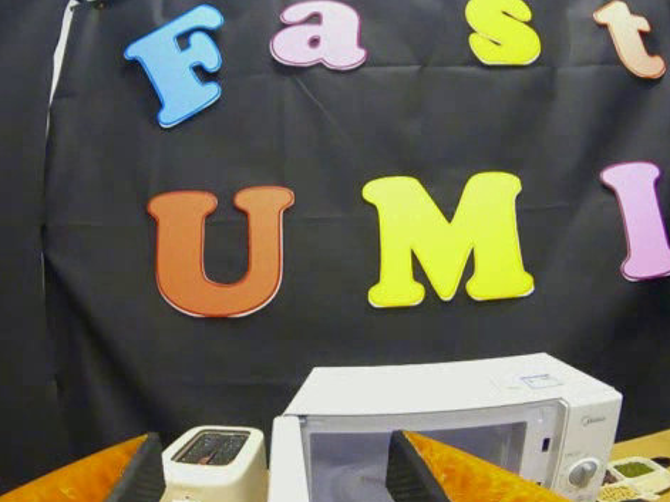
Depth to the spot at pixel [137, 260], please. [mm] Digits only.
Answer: 934
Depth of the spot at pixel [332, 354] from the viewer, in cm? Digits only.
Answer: 91.7
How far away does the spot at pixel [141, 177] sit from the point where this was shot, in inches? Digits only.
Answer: 38.2
